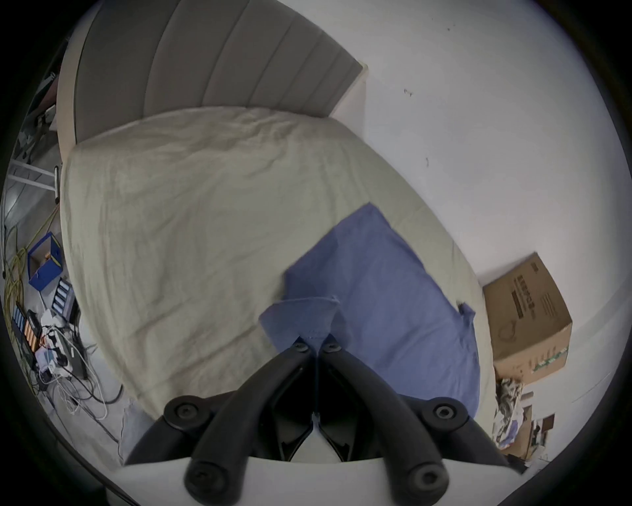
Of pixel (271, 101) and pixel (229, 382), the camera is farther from pixel (271, 101).
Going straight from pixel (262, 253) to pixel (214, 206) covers 92 mm.
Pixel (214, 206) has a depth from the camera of 218 mm.
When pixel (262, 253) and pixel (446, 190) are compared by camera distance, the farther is pixel (446, 190).
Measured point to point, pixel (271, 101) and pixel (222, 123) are 288 mm apart.
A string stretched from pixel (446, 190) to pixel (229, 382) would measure 1176 mm.
